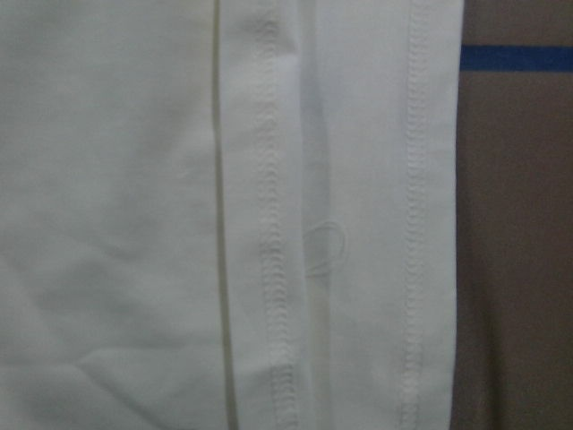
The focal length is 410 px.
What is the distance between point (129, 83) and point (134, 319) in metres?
0.084

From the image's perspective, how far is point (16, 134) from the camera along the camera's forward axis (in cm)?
14.7

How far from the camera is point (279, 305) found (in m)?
0.146

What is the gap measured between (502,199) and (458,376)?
6.8 centimetres

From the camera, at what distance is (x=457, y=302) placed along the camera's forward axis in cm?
15.5

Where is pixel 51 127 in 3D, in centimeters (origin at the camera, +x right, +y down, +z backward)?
(-8.4, -3.1, -14.7)

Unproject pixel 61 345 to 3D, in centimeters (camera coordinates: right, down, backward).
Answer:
(-7.9, 4.6, -14.4)

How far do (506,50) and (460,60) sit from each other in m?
0.018

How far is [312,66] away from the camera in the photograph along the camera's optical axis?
0.495 feet

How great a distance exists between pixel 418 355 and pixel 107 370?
111 mm

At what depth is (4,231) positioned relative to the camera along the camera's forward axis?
146 millimetres

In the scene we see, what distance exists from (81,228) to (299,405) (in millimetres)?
99

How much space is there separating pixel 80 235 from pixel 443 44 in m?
0.148

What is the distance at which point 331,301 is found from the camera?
0.148 m

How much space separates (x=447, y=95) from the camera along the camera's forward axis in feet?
0.501

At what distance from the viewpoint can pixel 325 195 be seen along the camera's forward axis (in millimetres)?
149

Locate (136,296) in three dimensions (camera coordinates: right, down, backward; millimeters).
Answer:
(-53, 29, -146)

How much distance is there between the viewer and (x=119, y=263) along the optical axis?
145mm
